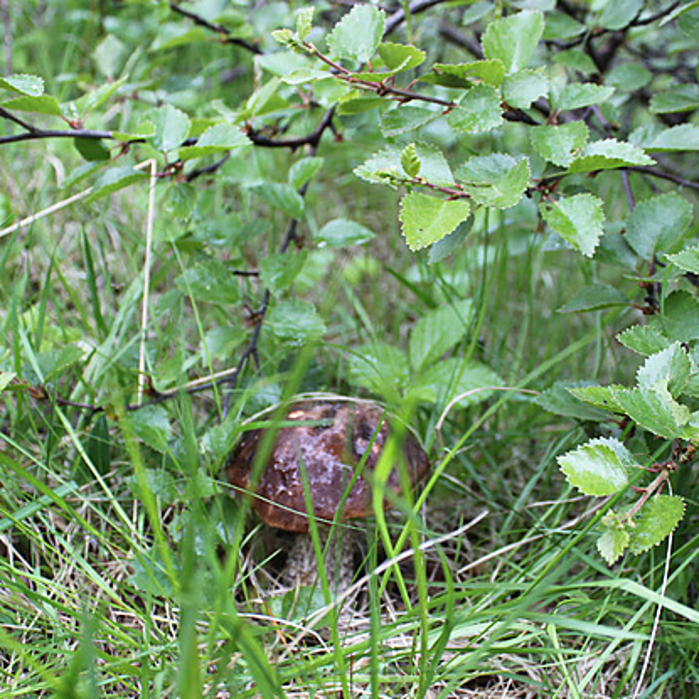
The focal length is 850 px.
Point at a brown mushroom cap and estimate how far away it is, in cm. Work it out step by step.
Position in the image: (322, 464)
Opposite edges: (231, 482), (416, 442)
Apparent size = √((416 - 231)² + (482 - 442)²) = 189 px
True size ≈ 8.4 cm
Depth = focal length × true size / apparent size = 850 × 8.4 / 189 = 37.8 cm
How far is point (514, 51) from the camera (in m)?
0.327
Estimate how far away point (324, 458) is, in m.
0.376
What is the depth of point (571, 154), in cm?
32.1
